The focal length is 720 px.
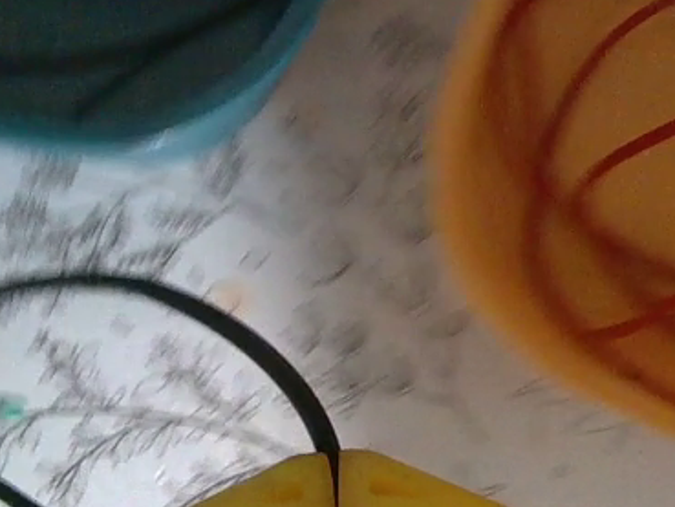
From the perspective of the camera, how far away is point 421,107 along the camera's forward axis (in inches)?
8.06

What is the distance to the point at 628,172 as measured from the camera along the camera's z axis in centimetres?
20.2

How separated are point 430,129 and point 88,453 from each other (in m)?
0.13

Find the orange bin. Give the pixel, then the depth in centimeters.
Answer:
(494, 176), 19.9 centimeters

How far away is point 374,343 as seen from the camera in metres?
0.20

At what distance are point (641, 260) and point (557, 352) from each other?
0.04 meters

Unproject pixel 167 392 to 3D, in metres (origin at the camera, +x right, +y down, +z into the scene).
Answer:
(-0.046, 0.037, 0.192)

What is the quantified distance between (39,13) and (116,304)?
8.6 cm

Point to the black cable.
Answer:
(136,286)

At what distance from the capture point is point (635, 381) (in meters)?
0.20

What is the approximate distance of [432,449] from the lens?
19.5cm

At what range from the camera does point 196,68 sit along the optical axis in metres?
0.20

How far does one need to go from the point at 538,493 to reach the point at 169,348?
107 mm

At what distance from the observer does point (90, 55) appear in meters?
0.20

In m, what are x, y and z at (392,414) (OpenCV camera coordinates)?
(0.015, 0.043, 0.195)

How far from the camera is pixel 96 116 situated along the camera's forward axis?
0.20 metres
